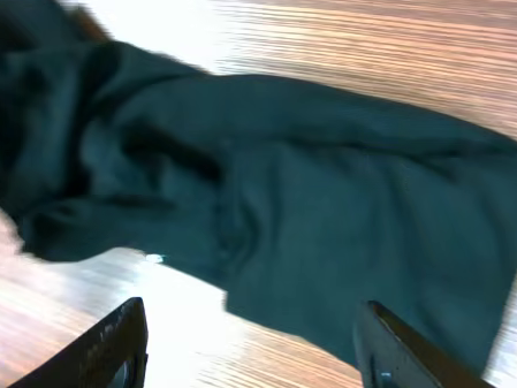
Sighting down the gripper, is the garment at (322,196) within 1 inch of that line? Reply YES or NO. NO
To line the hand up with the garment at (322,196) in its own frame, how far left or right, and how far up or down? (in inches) right by 1.6, down by 1.5
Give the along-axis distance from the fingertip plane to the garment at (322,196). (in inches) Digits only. 5.6
